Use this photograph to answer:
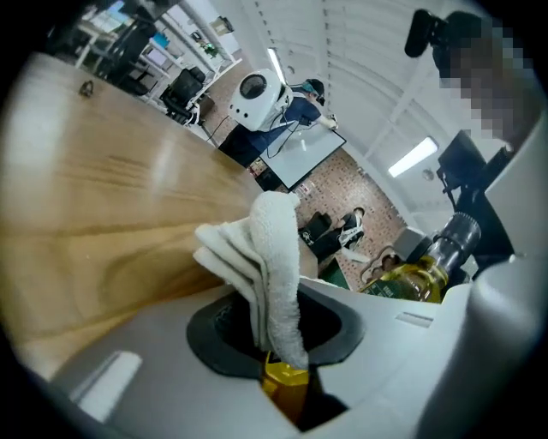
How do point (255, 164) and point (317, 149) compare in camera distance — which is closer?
point (317, 149)

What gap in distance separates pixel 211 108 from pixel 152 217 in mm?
6148

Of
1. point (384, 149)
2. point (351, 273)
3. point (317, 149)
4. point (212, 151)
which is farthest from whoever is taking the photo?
point (351, 273)

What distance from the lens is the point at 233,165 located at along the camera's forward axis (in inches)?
20.06

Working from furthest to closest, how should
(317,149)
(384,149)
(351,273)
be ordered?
1. (351,273)
2. (384,149)
3. (317,149)

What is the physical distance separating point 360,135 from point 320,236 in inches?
97.39

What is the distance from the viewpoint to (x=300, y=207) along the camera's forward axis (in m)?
2.931

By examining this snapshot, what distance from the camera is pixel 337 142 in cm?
124.7

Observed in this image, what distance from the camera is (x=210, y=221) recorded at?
18.6 cm

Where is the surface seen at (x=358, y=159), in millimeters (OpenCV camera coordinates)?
(1977, -1350, 2569)

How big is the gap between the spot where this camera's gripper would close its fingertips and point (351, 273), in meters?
3.333

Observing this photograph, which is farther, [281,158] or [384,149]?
[384,149]

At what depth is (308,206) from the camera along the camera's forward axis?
2884mm

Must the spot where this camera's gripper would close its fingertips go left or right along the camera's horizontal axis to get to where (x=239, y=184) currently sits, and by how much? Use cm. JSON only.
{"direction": "left", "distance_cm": 12.3}

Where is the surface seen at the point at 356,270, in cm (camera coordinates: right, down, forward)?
(191.7, 122.6, 257.8)

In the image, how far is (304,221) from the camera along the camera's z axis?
2.909 metres

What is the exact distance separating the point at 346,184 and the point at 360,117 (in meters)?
1.483

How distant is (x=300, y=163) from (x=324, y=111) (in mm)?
2534

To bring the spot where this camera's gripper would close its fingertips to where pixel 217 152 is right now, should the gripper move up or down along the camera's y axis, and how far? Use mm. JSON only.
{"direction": "up", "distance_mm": 305}

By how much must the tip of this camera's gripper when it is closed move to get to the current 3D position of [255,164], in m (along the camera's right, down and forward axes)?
(-0.450, -1.357, 2.898)

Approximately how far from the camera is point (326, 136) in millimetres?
1294

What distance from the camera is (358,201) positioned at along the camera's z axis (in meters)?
2.559

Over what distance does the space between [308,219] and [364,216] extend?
125.5 cm

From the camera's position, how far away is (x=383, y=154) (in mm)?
2094

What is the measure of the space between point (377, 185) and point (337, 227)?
1.660m

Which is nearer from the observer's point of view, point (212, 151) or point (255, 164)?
point (212, 151)

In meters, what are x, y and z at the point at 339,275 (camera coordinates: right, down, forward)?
(1.216, 1.076, 2.130)
